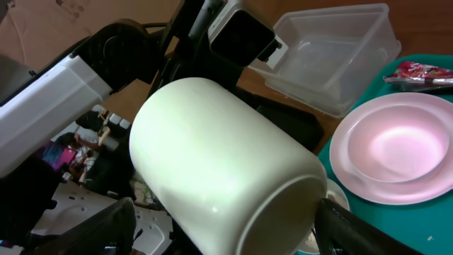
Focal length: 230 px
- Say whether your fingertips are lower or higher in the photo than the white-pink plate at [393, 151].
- Lower.
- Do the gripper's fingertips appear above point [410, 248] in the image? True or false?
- True.
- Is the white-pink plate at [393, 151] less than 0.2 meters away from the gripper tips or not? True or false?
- False.
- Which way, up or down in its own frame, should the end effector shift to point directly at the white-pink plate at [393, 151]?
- Down.
